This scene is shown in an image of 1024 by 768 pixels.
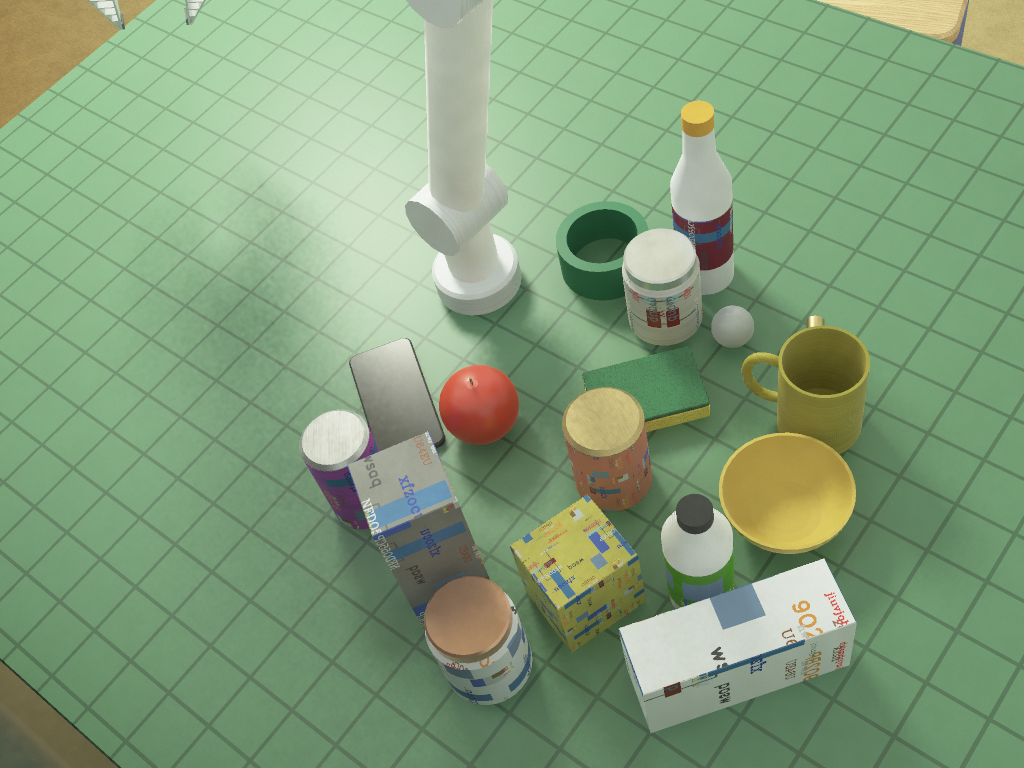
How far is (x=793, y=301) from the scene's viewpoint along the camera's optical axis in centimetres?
125.5

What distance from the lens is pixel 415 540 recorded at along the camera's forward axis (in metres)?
0.964

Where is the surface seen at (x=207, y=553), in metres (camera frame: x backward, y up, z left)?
(-1.197, -0.168, 0.302)

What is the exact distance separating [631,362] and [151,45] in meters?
0.899

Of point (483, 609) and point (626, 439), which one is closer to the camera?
point (483, 609)

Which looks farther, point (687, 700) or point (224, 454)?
point (224, 454)

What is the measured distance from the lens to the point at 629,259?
1.186 metres

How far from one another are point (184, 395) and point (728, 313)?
589mm

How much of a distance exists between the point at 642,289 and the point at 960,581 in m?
0.395

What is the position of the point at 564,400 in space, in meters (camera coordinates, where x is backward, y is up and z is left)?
(-1.231, -0.017, -0.053)

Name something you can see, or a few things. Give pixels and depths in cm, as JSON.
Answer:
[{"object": "mug", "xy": [818, 373], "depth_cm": 116.5}, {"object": "box", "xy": [579, 572], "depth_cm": 101.6}]

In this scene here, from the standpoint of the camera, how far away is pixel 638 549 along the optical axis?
3.685 feet

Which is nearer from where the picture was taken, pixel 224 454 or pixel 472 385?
pixel 472 385

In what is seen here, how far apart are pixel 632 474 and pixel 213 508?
0.434 meters

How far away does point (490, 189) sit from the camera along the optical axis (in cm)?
121.3

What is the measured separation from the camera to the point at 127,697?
3.683 ft

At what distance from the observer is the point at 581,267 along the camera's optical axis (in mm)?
1265

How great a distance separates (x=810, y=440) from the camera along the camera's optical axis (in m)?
1.109
